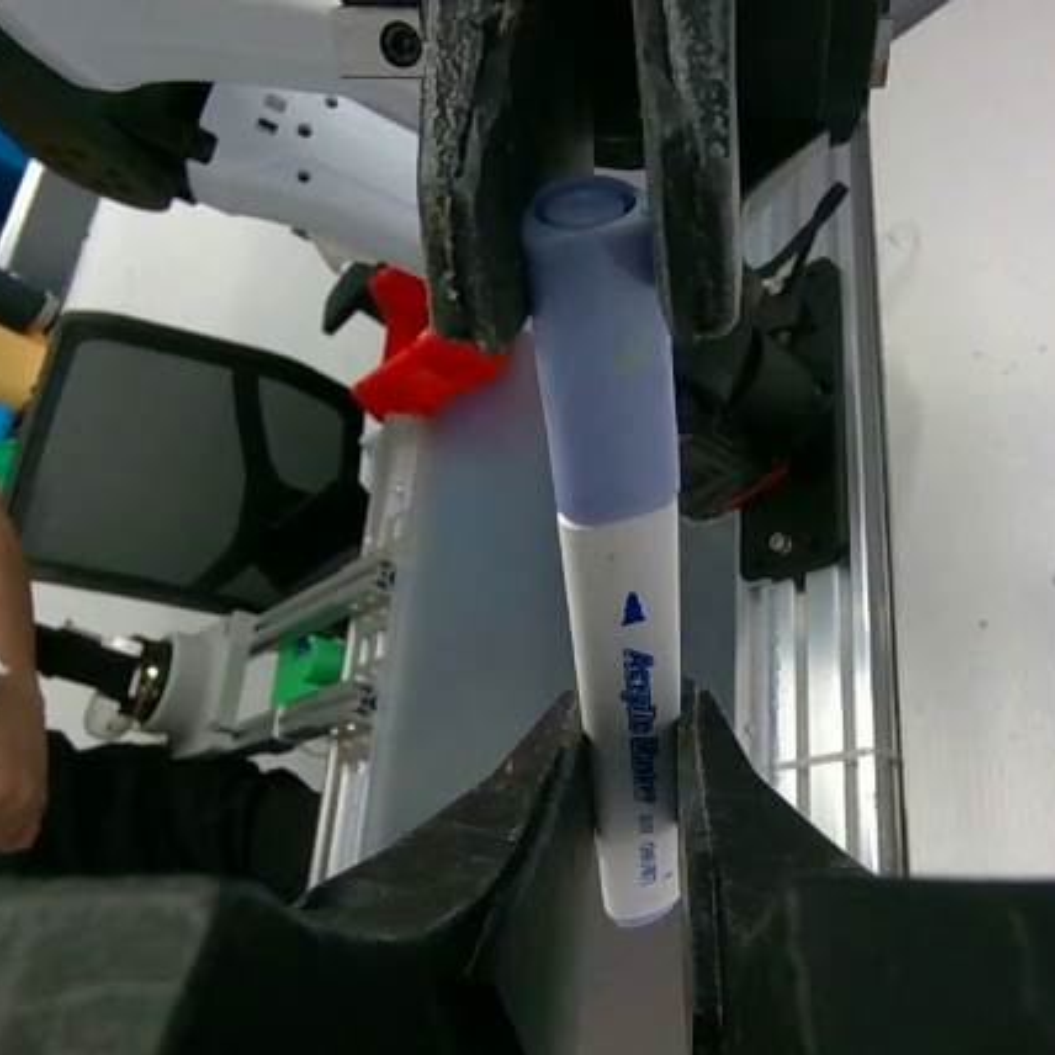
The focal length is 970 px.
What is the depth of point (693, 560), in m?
0.60
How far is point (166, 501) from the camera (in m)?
1.38
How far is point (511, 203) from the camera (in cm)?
7.3
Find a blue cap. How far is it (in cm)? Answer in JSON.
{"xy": [607, 358], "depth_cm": 8.4}
